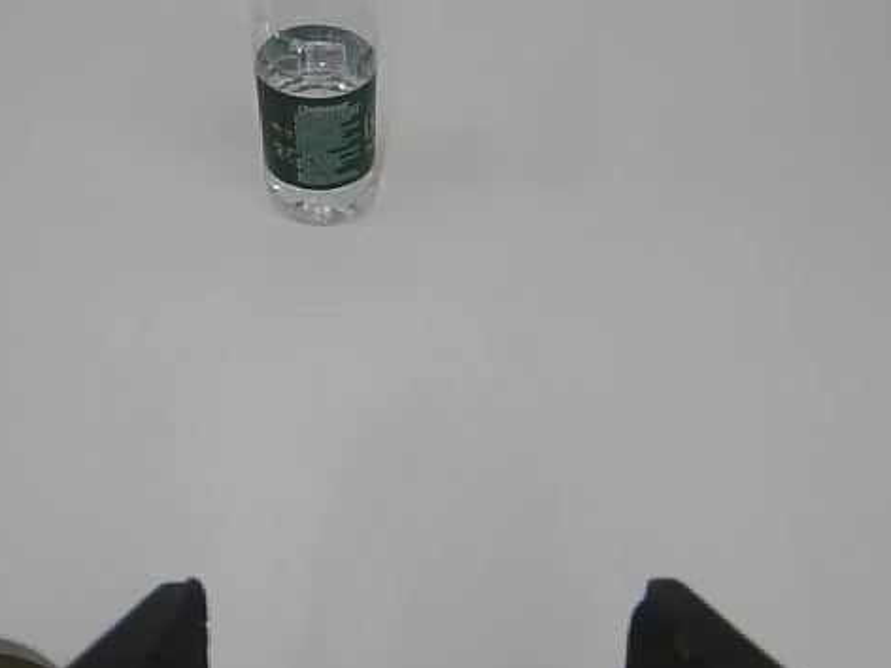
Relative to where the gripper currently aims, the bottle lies 4 centimetres left and 2 centimetres up.
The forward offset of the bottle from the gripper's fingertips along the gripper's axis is 36 centimetres.
